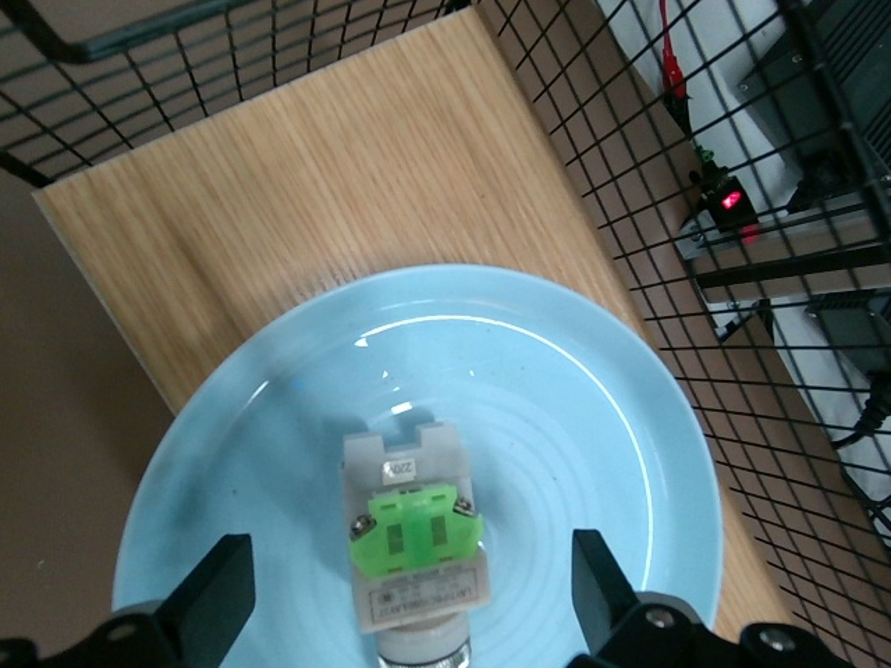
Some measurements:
TCP to the pale blue plate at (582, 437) along tool axis: 24mm
sideways and up-down fingertip shift to the pale blue plate: Right by 56mm, up by 27mm
